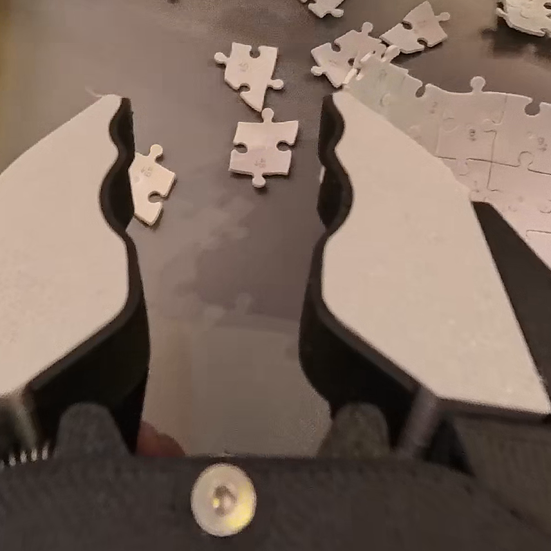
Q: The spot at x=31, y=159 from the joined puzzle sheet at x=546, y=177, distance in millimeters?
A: ~205 millimeters
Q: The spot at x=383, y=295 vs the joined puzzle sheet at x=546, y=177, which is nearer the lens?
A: I'd say the spot at x=383, y=295.
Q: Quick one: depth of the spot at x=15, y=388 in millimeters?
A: 65 millimeters or so.
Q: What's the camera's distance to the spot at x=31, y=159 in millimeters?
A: Approximately 95 millimeters.
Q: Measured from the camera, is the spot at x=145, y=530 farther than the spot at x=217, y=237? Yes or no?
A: no
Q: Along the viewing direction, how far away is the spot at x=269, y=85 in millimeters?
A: It's 236 millimeters away.
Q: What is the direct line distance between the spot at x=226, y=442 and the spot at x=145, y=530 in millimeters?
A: I get 146 millimeters.
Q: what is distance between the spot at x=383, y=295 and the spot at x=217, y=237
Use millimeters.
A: Around 143 millimeters.
